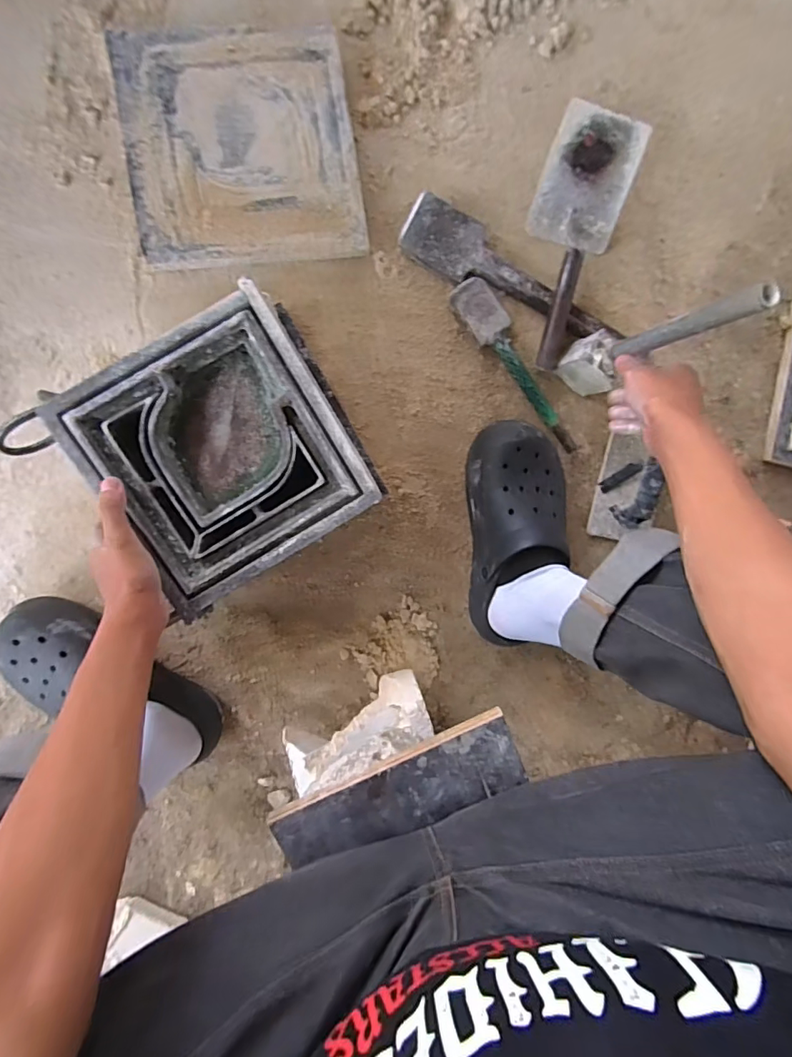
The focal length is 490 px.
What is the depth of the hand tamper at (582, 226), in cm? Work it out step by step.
Edge pixels: (633, 119), (536, 364)
Real size ≈ 32.1 cm
Apparent size = √((633 - 536)² + (364 - 119)²) = 264 px
Distance from the camera = focal length · real size / apparent size = 490 · 32.1 / 264 = 59.6 cm
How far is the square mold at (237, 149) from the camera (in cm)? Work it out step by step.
Edge pixels: (123, 146), (355, 146)
Real size ≈ 26.1 cm
Apparent size = 355 - 123 = 232 px
Distance from the camera = focal length · real size / apparent size = 490 · 26.1 / 232 = 55.1 cm
